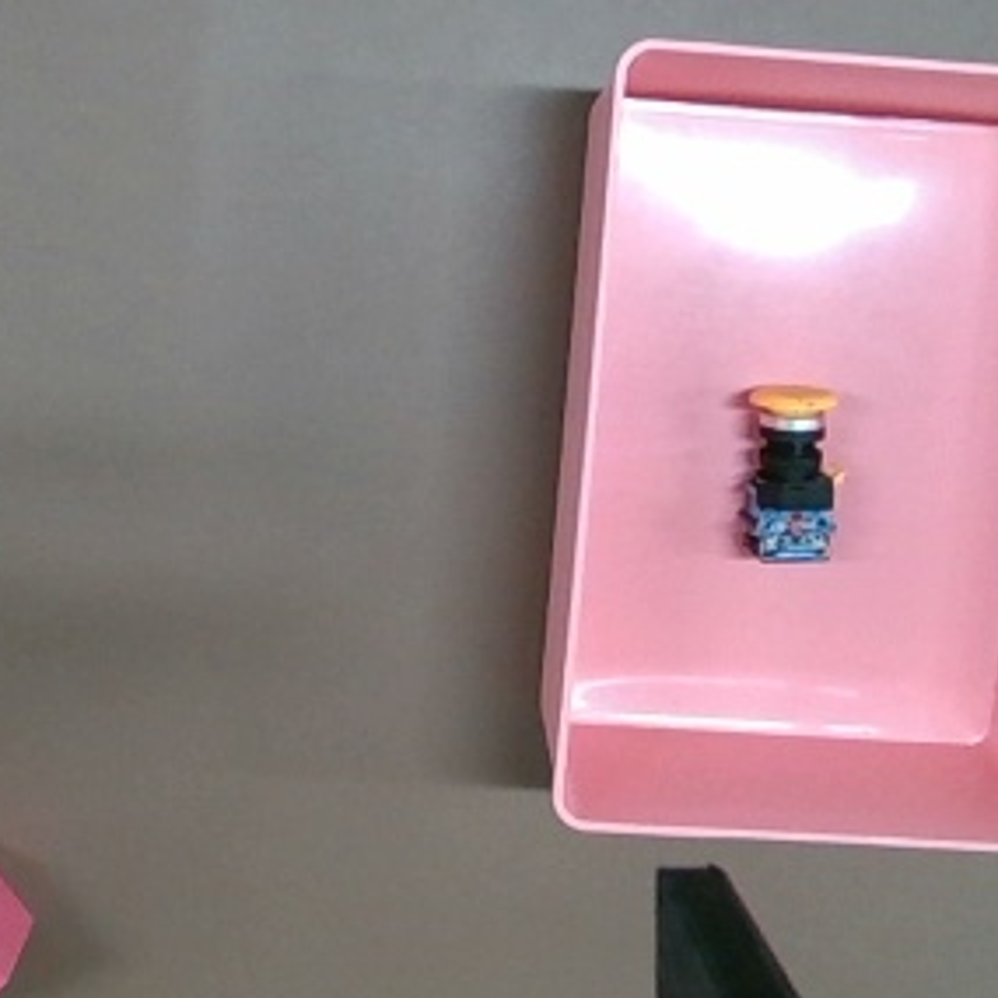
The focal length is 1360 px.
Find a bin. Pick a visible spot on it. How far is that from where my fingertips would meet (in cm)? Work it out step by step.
Where the fingertips would meet: at (259, 891), depth: about 16.4 cm
Bin: at (901, 796), depth: about 60.4 cm
Forward = object depth - fingertip depth = 60.4 - 16.4 = 44.0 cm
Right of the fingertips: about 25.9 cm
Down from the fingertips: about 11.9 cm
Total distance = sqrt(forward^2 + right^2 + down^2) = sqrt(44.0^2 + 25.9^2 + 11.9^2) = 52.4 cm
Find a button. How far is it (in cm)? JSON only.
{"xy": [793, 474], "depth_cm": 61.9}
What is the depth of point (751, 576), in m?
0.652
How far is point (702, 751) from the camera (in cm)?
63.6
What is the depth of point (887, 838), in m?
0.565
